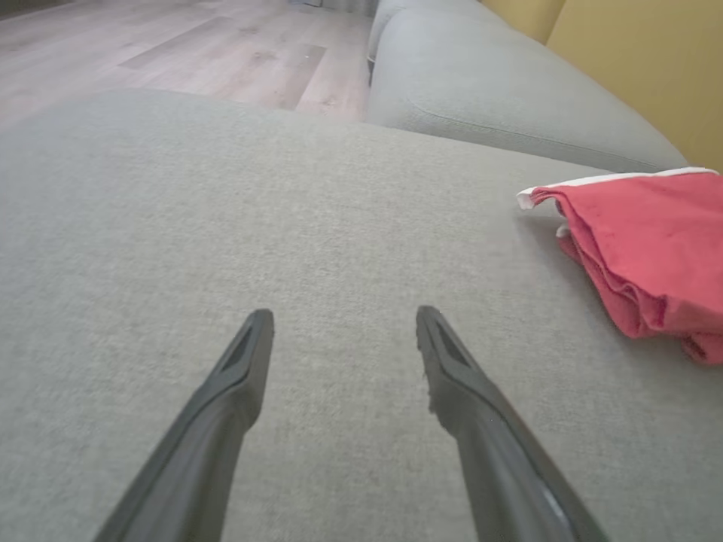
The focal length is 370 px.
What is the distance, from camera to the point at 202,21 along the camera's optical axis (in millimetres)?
2154

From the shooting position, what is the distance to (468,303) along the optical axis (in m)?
0.212

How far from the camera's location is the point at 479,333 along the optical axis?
0.198m

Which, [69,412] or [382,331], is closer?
[69,412]

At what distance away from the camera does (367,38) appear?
2.560 meters

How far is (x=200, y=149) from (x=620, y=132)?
0.709m

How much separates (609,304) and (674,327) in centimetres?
3.3

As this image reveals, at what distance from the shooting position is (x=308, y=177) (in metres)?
0.284

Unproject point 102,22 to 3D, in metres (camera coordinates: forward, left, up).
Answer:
(1.816, 1.333, 1.283)

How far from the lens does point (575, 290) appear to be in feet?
0.776

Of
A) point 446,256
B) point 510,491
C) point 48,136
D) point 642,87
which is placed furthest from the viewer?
point 642,87

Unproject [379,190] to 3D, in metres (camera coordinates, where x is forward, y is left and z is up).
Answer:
(0.284, -0.014, 0.061)

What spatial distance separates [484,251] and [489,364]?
8.8cm

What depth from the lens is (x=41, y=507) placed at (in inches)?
4.56

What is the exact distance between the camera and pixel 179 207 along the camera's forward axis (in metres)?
0.233

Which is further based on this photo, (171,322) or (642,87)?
(642,87)

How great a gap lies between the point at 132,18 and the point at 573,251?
260.4cm

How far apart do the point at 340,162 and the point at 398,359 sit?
0.623ft

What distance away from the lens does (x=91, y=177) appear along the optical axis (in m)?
0.245

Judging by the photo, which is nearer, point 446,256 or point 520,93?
point 446,256

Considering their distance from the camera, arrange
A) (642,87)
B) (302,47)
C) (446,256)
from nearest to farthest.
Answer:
1. (446,256)
2. (642,87)
3. (302,47)

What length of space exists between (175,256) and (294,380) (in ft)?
0.334

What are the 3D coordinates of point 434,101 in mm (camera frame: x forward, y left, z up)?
(632, -121, 284)
